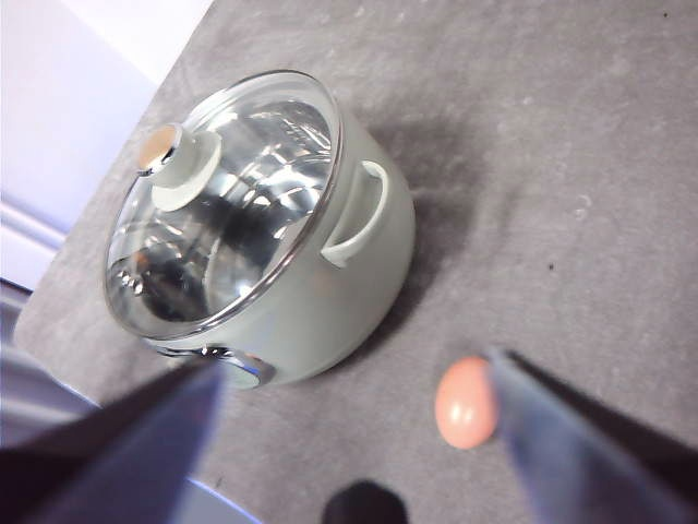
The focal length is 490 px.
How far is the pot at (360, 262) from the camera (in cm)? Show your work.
Actual size ≈ 21.0 cm
Edge pixels: (136, 171), (400, 287)
Size in pixels = √((400 − 136)² + (287 − 171)²) = 288 px
Distance from the camera = focal length × actual size / size in pixels = 490 × 21.0 / 288 = 35.7 cm
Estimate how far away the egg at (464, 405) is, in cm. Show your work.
Actual size ≈ 5.5 cm
Edge pixels: (457, 360), (471, 448)
Size in pixels = √((471 − 457)² + (448 − 360)²) = 89 px
Distance from the camera = focal length × actual size / size in pixels = 490 × 5.5 / 89 = 30.3 cm
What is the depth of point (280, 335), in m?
0.34
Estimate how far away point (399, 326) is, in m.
0.40
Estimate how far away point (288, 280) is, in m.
0.32
